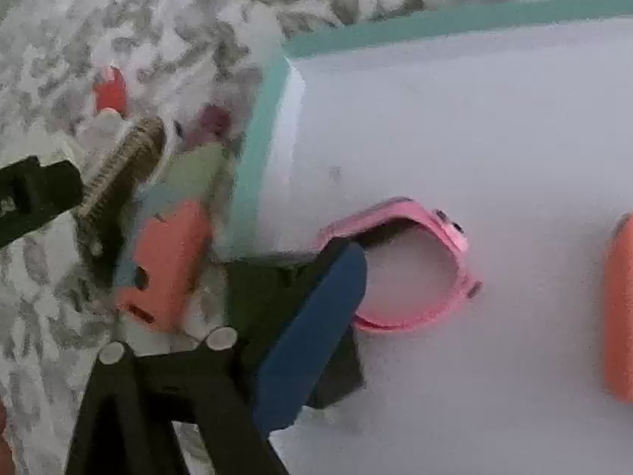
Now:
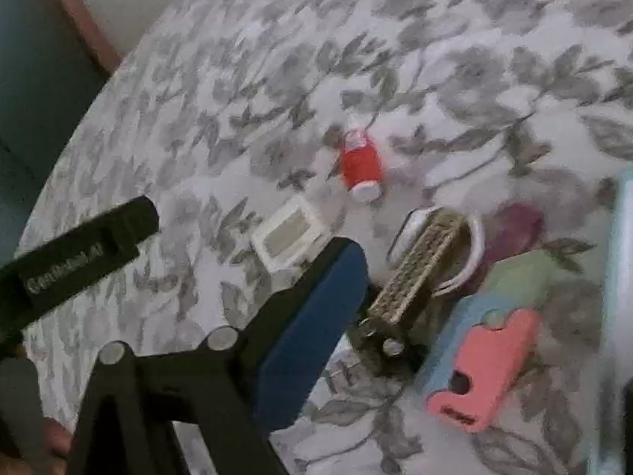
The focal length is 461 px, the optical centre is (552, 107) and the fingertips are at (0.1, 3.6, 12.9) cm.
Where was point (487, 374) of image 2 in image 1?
[160, 269]
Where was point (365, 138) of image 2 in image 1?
[115, 74]
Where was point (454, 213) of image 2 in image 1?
[151, 119]
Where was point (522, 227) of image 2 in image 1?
[209, 125]
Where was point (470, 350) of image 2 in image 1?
[145, 243]
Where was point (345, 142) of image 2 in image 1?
[102, 80]
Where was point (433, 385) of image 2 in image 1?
[118, 282]
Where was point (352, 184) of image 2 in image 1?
[98, 115]
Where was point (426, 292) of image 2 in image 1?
[122, 194]
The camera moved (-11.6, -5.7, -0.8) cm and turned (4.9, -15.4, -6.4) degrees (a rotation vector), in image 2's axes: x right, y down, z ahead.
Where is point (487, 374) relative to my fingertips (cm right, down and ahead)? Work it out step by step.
Same point in image 1: (160, 269)
Lens distortion: too large to triangulate
Depth ≈ 19.2 cm
Right of the camera ≈ -3.1 cm
Down from the camera ≈ 12.8 cm
Offset = (right, down, depth) - fingertips = (-3.1, 12.8, 19.2) - (0.1, 3.6, 12.9) = (-3.2, 9.2, 6.3) cm
Between the fingers? no
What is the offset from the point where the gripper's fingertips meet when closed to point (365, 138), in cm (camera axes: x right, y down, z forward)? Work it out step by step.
Same point in image 1: (115, 74)
Lens distortion: too large to triangulate
Depth ≈ 31.0 cm
Right of the camera ≈ -13.4 cm
Down from the camera ≈ 2.2 cm
Offset = (right, down, depth) - fingertips = (-13.4, 2.2, 31.0) - (0.1, 3.6, 12.9) = (-13.5, -1.4, 18.1) cm
Between the fingers? no
